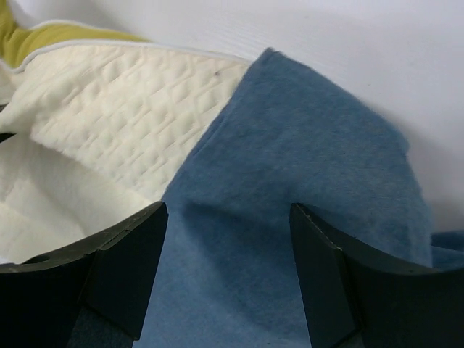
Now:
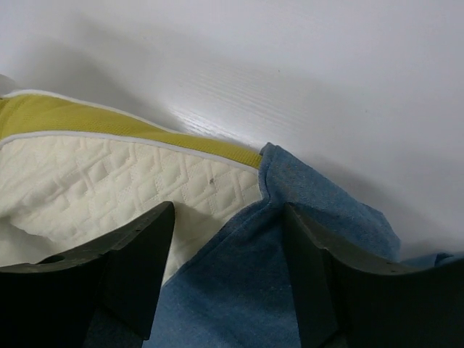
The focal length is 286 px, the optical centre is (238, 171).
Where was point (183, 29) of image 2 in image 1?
out of view
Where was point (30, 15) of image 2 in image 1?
out of view
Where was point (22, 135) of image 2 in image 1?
moved
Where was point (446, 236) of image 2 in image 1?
out of view
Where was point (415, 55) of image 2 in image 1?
out of view
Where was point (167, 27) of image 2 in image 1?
out of view
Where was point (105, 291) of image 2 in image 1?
on the gripper
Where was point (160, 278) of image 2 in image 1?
on the gripper
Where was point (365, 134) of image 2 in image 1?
[402, 95]
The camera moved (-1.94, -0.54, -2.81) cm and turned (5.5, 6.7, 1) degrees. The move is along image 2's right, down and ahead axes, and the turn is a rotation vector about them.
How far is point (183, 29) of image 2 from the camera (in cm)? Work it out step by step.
Same point in image 1: out of view, so can't triangulate
Estimated depth ≈ 33.5 cm
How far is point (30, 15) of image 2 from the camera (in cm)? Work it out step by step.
Same point in image 1: out of view, so can't triangulate
Estimated depth ≈ 39.1 cm
